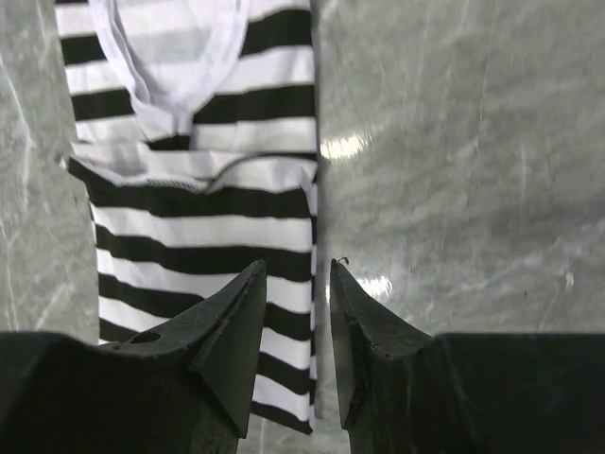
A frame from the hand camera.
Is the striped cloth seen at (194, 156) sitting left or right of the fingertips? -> left
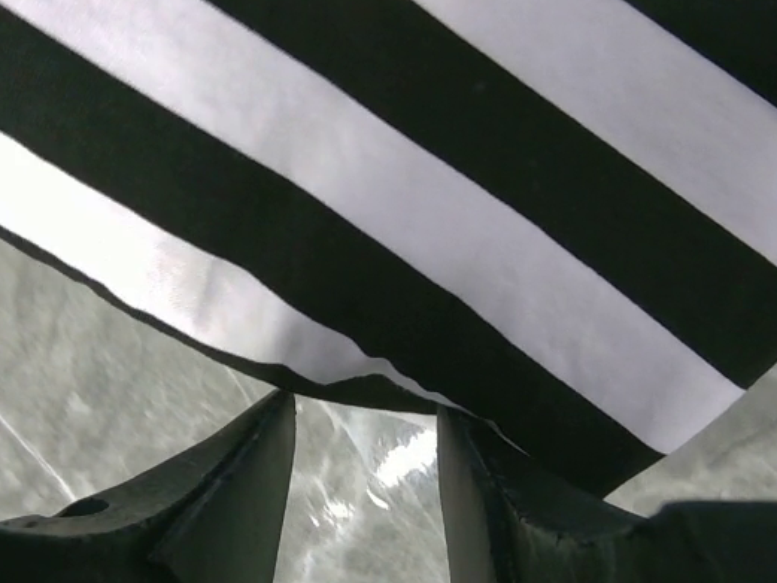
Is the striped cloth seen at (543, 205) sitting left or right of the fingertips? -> right
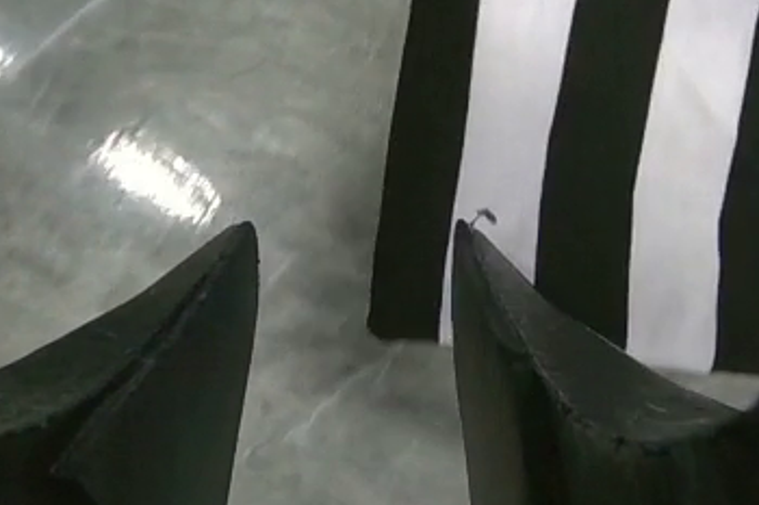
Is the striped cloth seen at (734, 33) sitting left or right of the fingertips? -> right
